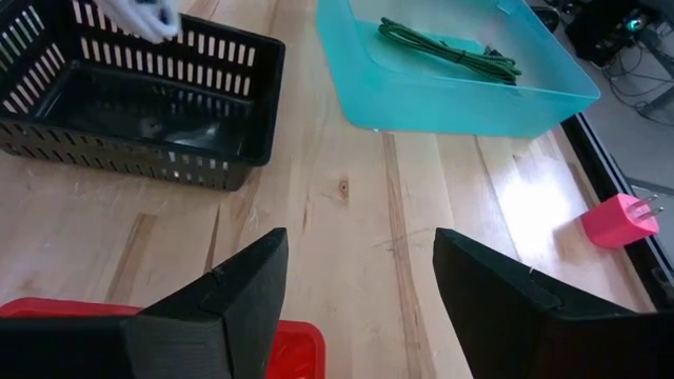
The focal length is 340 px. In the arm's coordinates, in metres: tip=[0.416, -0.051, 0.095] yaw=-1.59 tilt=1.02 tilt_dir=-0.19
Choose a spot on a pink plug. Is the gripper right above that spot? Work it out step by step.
Pink plug: pixel (618, 222)
Spot straight below the gripper: (302, 330)
Gap right in the picture ~ 0.263 m
Gap up in the picture ~ 0.100 m
Picture right, in the arm's axes = (cos(yaw), sin(yaw)) = (cos(-1.59), sin(-1.59)) = (-0.019, -1.000)
Picture up, in the arm's axes = (-sin(yaw), cos(yaw)) = (1.000, -0.019)
Move = gap right * picture right + gap up * picture up = 0.263 * (-0.019, -1.000) + 0.100 * (1.000, -0.019) = (0.095, -0.265) m
Goal = tip + move = (0.416, -0.051) + (0.095, -0.265) = (0.511, -0.316) m
Length of the move = sqrt(0.095**2 + (-0.265)**2) = 0.282 m
Lined up (within 0.02 m)? 0.282 >= 0.02, so no
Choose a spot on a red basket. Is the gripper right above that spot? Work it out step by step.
Red basket: pixel (298, 351)
Spot straight below the gripper: (302, 330)
Gap right in the picture ~ -0.009 m
Gap up in the picture ~ -0.019 m
Picture right, in the arm's axes = (cos(yaw), sin(yaw)) = (cos(-1.59), sin(-1.59)) = (-0.019, -1.000)
Picture up, in the arm's axes = (-sin(yaw), cos(yaw)) = (1.000, -0.019)
Move = gap right * picture right + gap up * picture up = -0.009 * (-0.019, -1.000) + (-0.019) * (1.000, -0.019) = (-0.019, 0.009) m
Goal = tip + move = (0.416, -0.051) + (-0.019, 0.009) = (0.397, -0.042) m
Length of the move = sqrt((-0.019)**2 + 0.009**2) = 0.021 m
Lined up (within 0.02 m)? 0.021 >= 0.02, so no
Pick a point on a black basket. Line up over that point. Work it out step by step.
Black basket: pixel (120, 104)
Spot straight below the gripper: (302, 330)
Gap right in the picture ~ -0.139 m
Gap up in the picture ~ 0.136 m
Picture right, in the arm's axes = (cos(yaw), sin(yaw)) = (cos(-1.59), sin(-1.59)) = (-0.019, -1.000)
Picture up, in the arm's axes = (-sin(yaw), cos(yaw)) = (1.000, -0.019)
Move = gap right * picture right + gap up * picture up = -0.139 * (-0.019, -1.000) + 0.136 * (1.000, -0.019) = (0.139, 0.136) m
Goal = tip + move = (0.416, -0.051) + (0.139, 0.136) = (0.555, 0.085) m
Length of the move = sqrt(0.139**2 + 0.136**2) = 0.194 m
Lined up to begin with (within 0.02 m)? 0.194 >= 0.02, so no
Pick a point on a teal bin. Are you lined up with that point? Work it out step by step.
Teal bin: pixel (405, 91)
Spot straight below the gripper: (302, 330)
Gap right in the picture ~ 0.061 m
Gap up in the picture ~ 0.167 m
Picture right, in the arm's axes = (cos(yaw), sin(yaw)) = (cos(-1.59), sin(-1.59)) = (-0.019, -1.000)
Picture up, in the arm's axes = (-sin(yaw), cos(yaw)) = (1.000, -0.019)
Move = gap right * picture right + gap up * picture up = 0.061 * (-0.019, -1.000) + 0.167 * (1.000, -0.019) = (0.166, -0.064) m
Goal = tip + move = (0.416, -0.051) + (0.166, -0.064) = (0.582, -0.115) m
Length of the move = sqrt(0.166**2 + (-0.064)**2) = 0.178 m
Lined up (within 0.02 m)? 0.178 >= 0.02, so no
